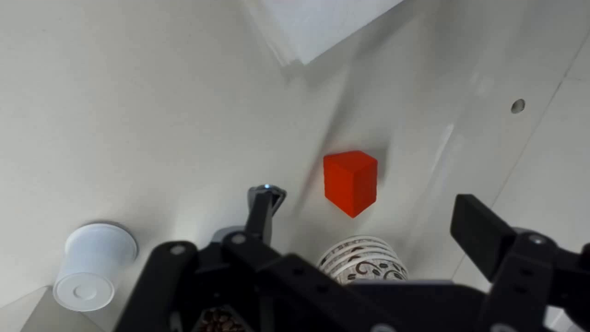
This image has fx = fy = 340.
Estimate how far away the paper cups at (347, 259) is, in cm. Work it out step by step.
Actual size ≈ 7.6 cm
Opposite edges: (317, 262), (397, 256)
Size in pixels = √((397 − 317)² + (262 − 256)²) = 80 px
Depth = focal length × actual size / size in pixels = 340 × 7.6 / 80 = 32.3 cm
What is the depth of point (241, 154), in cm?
26.6
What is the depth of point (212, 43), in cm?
22.9
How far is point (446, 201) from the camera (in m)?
0.34
